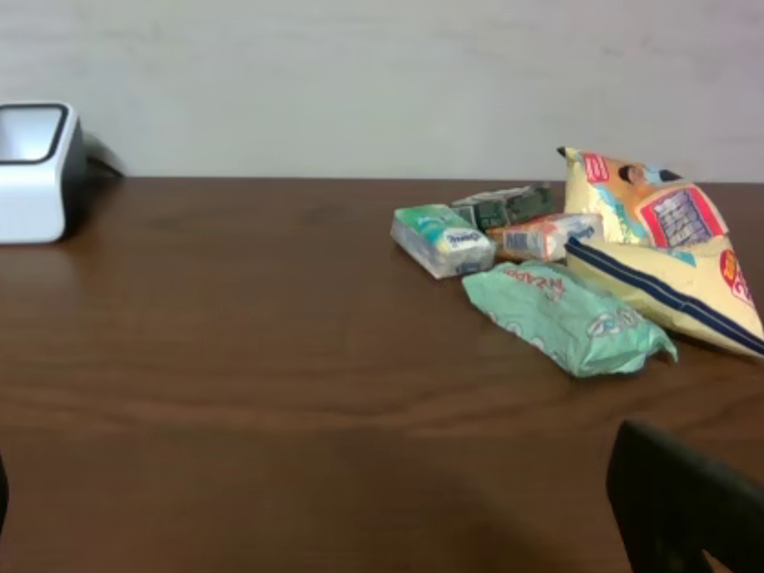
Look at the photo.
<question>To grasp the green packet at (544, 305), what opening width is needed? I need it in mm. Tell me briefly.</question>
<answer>From the image, the width of the green packet at (544, 305) is estimated at 47 millimetres.</answer>
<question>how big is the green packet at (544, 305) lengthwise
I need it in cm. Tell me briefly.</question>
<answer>At full length, the green packet at (544, 305) measures close to 10.4 centimetres.</answer>
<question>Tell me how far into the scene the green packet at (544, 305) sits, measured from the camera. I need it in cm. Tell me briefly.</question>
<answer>The camera is separated from the green packet at (544, 305) by 36.8 centimetres.</answer>
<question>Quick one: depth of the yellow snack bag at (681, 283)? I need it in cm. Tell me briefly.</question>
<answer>The yellow snack bag at (681, 283) lies at roughly 35.3 centimetres from the camera.</answer>
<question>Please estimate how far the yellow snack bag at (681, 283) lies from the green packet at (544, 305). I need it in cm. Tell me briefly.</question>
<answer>From the yellow snack bag at (681, 283) to the green packet at (544, 305) it is 7.9 centimetres.</answer>
